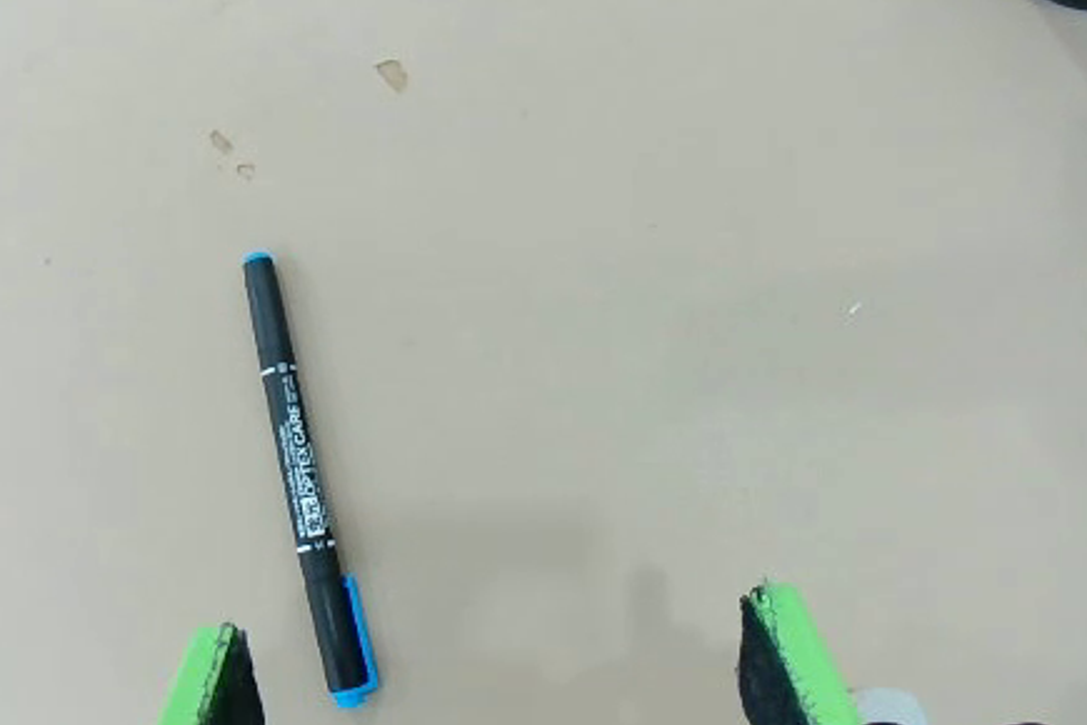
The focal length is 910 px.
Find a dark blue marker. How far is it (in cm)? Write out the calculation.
Pixel: (301, 481)
Opposite edges: (255, 253), (358, 704)
Size in the image = √((358 − 255)² + (704 − 253)²) = 463 px
Physical size ≈ 13.2 cm
Distance = focal length × physical size ÷ size in the image = 910 × 13.2 ÷ 463 = 25.9 cm
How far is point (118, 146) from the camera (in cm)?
28.0
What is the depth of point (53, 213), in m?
0.282
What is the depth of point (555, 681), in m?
0.241
